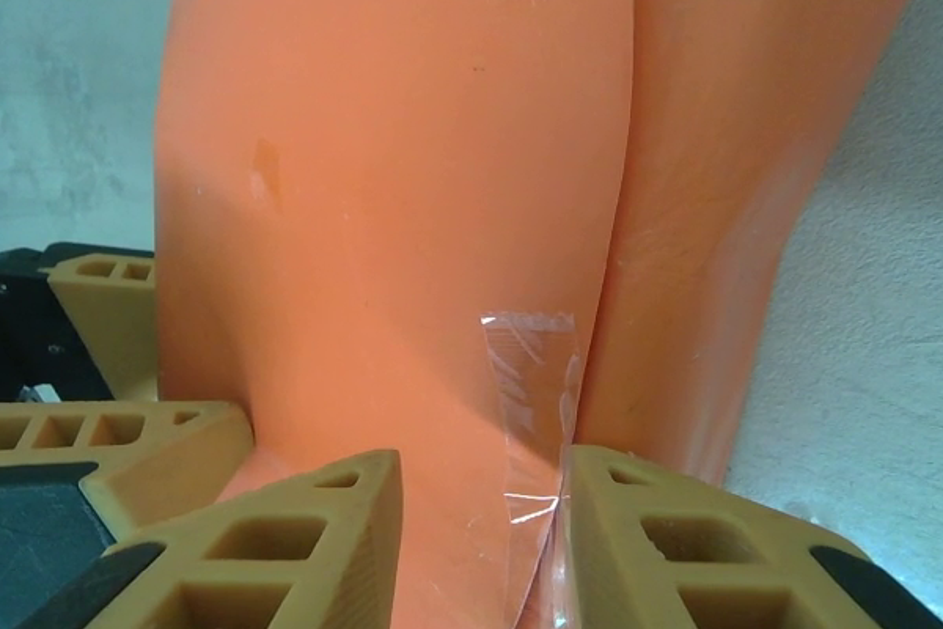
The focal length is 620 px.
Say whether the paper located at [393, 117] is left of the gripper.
Yes.
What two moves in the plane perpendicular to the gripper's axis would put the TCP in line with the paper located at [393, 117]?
Left: 1.6 centimetres / up: 4.6 centimetres.
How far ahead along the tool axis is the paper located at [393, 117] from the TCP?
Around 3.3 centimetres.
